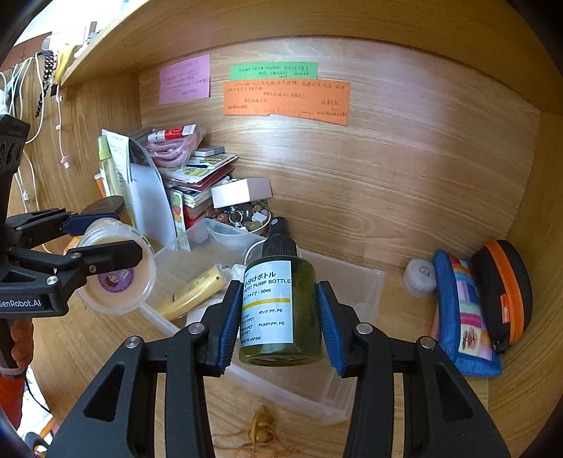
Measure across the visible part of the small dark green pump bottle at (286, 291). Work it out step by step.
Physical size ≈ 3.5 cm
Edge pixels: (243, 291), (314, 291)
Size in pixels = 314 - 243 = 71 px
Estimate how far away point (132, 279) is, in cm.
13.0
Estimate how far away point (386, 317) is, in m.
0.26
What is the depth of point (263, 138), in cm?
33.1
